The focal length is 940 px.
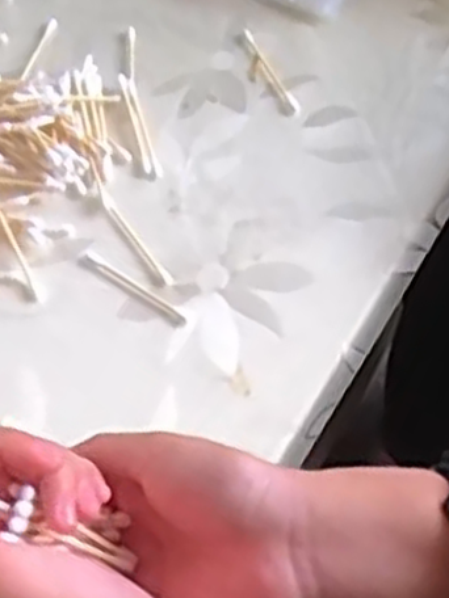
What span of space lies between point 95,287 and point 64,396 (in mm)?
61

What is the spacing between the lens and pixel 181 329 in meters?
0.492

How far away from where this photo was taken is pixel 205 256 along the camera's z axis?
514 mm

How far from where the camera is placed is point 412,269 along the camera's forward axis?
0.505 meters

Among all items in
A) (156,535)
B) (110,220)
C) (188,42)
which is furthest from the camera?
(188,42)

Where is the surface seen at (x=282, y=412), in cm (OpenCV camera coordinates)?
(2.9, 5.5, 47.8)

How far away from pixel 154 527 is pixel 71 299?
0.528ft

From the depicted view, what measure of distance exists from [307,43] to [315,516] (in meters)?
0.326

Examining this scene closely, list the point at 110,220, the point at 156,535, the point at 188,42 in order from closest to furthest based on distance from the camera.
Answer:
1. the point at 156,535
2. the point at 110,220
3. the point at 188,42

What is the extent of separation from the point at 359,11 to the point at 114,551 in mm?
363

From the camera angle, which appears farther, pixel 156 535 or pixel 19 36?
pixel 19 36

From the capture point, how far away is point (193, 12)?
0.582 m

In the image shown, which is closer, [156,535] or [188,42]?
[156,535]

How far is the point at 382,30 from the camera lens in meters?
0.569

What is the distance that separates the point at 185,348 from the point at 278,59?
7.59 inches

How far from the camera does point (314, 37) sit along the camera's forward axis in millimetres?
567

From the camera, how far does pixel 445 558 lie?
1.088 ft

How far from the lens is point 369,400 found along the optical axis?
884 millimetres

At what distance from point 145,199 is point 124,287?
0.056 metres

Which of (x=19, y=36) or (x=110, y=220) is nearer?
(x=110, y=220)

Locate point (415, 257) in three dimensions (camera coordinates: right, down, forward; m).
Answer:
(0.103, -0.022, 0.507)

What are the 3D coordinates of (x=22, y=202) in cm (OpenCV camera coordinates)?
(-11.0, -5.3, 51.6)

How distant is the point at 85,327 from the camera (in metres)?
0.497
